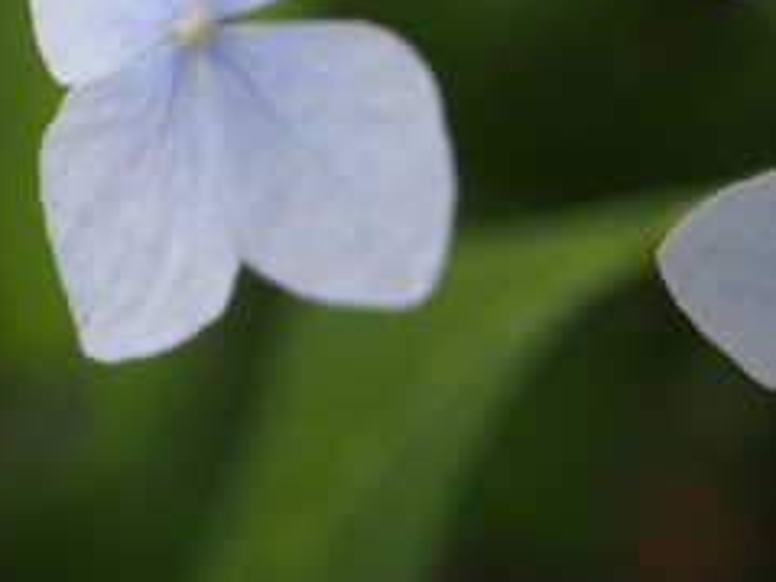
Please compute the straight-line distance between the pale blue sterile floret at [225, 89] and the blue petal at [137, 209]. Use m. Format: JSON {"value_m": 0.008}
